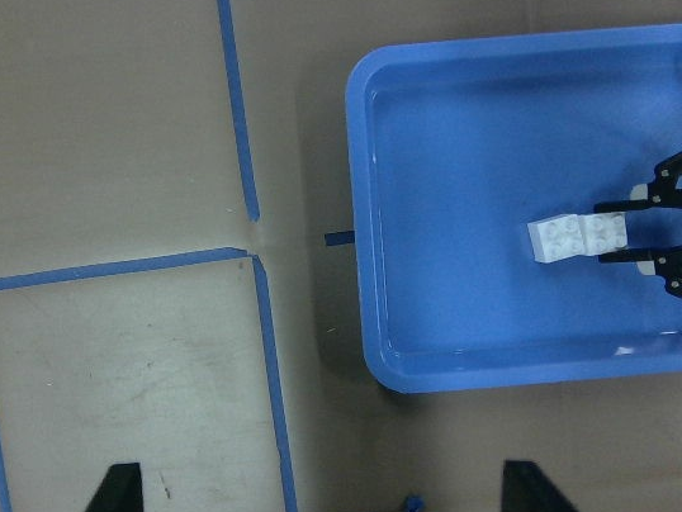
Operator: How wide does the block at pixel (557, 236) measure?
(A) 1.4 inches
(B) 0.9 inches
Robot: A
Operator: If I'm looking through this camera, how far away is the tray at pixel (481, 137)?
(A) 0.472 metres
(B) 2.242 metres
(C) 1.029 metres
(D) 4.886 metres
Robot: A
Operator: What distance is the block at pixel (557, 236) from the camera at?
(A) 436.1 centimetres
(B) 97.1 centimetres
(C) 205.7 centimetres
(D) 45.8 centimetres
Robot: D
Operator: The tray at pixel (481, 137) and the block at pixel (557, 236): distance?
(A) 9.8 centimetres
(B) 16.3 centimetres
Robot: A
